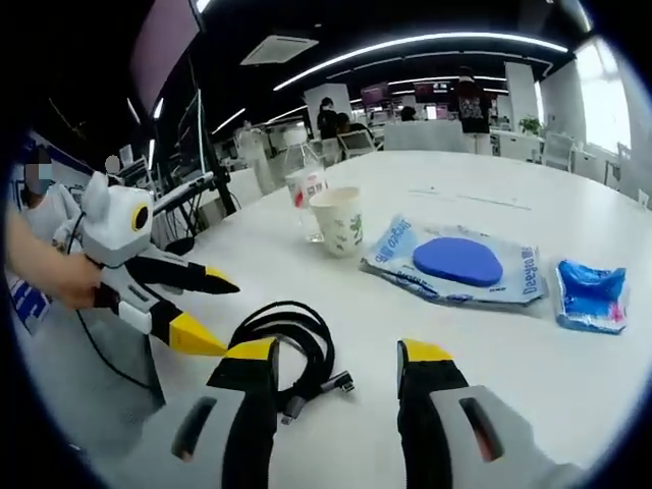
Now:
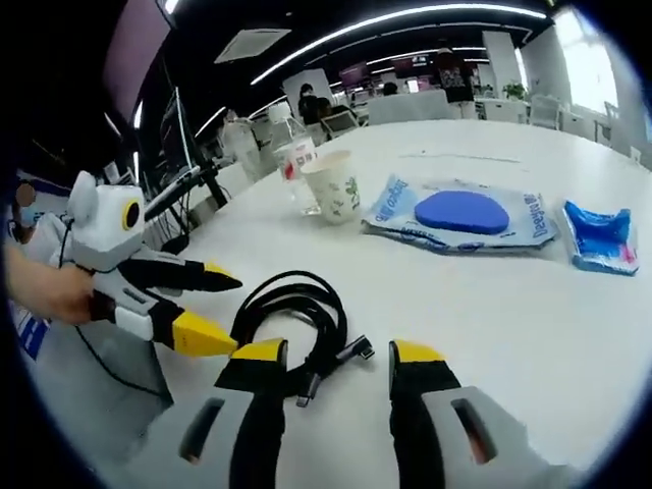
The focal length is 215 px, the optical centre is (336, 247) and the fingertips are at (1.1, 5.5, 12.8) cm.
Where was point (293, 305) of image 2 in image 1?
[286, 331]
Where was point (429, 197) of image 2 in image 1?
[429, 241]
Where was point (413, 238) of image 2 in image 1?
[407, 283]
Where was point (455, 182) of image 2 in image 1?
[458, 229]
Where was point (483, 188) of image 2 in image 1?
[483, 237]
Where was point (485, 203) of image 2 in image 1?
[482, 253]
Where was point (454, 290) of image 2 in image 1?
[437, 339]
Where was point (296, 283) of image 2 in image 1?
[291, 312]
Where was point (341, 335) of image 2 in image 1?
[328, 367]
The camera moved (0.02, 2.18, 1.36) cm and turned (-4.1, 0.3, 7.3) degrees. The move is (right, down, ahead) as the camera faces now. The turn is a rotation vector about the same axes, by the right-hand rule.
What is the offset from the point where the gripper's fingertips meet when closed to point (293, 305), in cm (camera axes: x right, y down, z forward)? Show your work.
In image 1: (286, 331)
Lens distortion: too large to triangulate
Estimated depth: about 18.2 cm
Right of the camera = (x - centre x) * depth / focal length = (293 - 336) * 18.2 / 215 = -3.6 cm
Down from the camera = (y - centre y) * depth / focal length = (305 - 247) * 18.2 / 215 = 4.9 cm
Offset = (right, down, depth) - fingertips = (-3.6, 4.9, 18.2) - (1.1, 5.5, 12.8) = (-4.7, -0.6, 5.4) cm
Between the fingers? no
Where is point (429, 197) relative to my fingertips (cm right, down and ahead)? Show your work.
In image 1: (429, 241)
Lens distortion: too large to triangulate
Estimated depth: about 24.4 cm
Right of the camera: about 11.6 cm
Down from the camera: about -6.3 cm
Offset = (right, down, depth) - fingertips = (11.6, -6.3, 24.4) - (1.1, 5.5, 12.8) = (10.5, -11.8, 11.6) cm
Between the fingers? no
